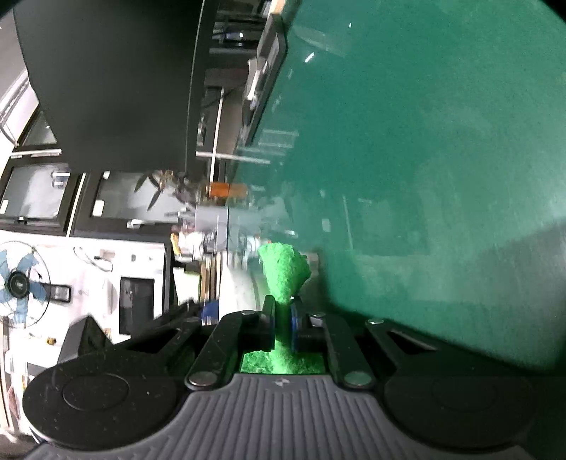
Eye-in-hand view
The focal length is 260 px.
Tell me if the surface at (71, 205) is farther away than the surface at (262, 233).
Yes.
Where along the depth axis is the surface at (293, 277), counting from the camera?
I'd estimate 15 centimeters.
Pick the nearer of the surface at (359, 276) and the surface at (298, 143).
I'd say the surface at (359, 276).
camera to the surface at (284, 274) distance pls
I'd say 15 centimeters.
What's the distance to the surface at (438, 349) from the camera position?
7 centimeters.
